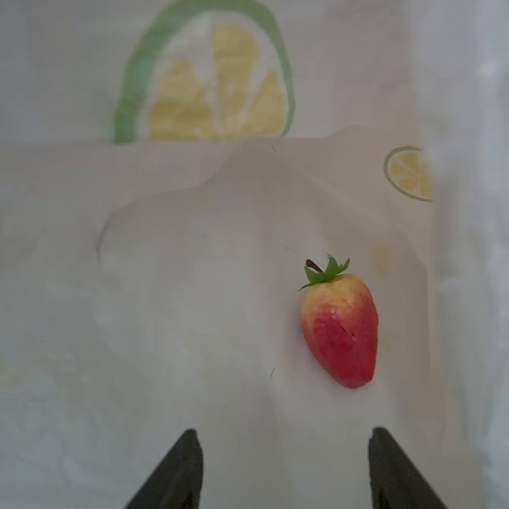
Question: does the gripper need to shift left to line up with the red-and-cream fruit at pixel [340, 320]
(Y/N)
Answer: N

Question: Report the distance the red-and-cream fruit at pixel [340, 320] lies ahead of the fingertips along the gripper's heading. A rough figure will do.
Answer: Approximately 12 cm

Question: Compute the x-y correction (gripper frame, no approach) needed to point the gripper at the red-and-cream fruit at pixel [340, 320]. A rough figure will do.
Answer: Right 4 cm, down 4 cm

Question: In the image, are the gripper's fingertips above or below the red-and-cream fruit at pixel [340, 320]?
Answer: Below

